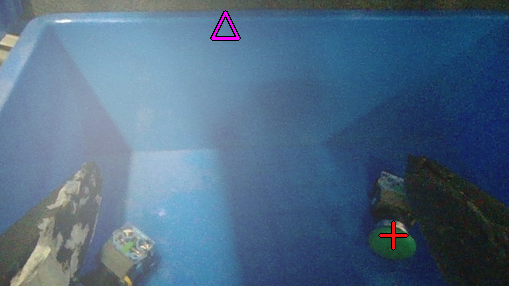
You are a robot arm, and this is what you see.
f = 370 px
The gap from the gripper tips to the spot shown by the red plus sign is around 274 mm.
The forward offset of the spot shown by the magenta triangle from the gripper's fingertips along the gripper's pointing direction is 240 mm.
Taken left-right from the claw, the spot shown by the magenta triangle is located 7 mm to the left.
